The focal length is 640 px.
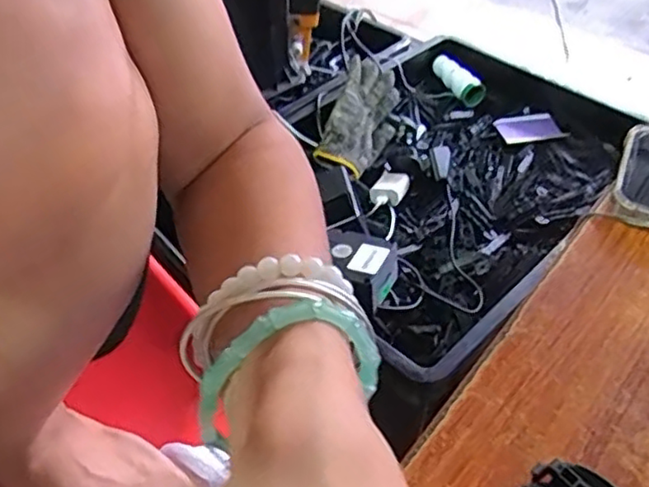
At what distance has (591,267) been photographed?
1.001 feet

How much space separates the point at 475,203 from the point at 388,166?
0.131 m

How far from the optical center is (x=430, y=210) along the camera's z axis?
849mm

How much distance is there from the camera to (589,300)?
11.43 inches

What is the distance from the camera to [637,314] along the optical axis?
0.942ft

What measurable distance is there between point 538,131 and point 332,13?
0.402 metres

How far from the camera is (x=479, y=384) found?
0.851 ft

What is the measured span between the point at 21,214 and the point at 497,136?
86.3 cm

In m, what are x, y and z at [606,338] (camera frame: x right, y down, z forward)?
(0.125, 0.042, 0.278)

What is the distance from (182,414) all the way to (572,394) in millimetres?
341

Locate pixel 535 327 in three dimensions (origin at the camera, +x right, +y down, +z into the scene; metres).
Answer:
(0.093, 0.037, 0.279)

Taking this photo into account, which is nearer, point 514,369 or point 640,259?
point 514,369

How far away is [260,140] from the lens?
0.965ft

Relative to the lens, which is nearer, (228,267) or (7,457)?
(228,267)

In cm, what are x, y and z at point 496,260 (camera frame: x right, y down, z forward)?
(21.2, 2.1, 78.4)

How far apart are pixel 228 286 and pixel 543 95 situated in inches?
35.70

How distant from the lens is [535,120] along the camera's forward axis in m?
0.986

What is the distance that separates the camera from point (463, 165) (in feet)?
3.026

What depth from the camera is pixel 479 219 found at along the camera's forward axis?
83.5 centimetres

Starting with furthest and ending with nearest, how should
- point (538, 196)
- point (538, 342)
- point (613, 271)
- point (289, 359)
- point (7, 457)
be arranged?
1. point (538, 196)
2. point (7, 457)
3. point (613, 271)
4. point (538, 342)
5. point (289, 359)

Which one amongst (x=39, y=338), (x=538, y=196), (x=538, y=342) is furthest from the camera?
(x=538, y=196)

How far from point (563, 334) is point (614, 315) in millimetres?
30

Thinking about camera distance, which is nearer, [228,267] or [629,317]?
[228,267]
